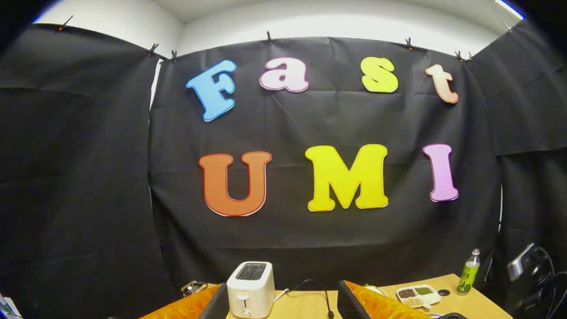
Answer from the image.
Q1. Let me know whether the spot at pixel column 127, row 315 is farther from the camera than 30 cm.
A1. Yep.

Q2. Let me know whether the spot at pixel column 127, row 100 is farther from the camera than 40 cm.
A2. Yep.

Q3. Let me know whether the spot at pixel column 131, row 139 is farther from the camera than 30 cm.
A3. Yep.

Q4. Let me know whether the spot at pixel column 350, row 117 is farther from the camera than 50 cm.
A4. Yep.

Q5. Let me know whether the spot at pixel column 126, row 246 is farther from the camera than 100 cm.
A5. Nope.

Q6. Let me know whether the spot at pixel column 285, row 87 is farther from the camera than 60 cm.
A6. Yep.

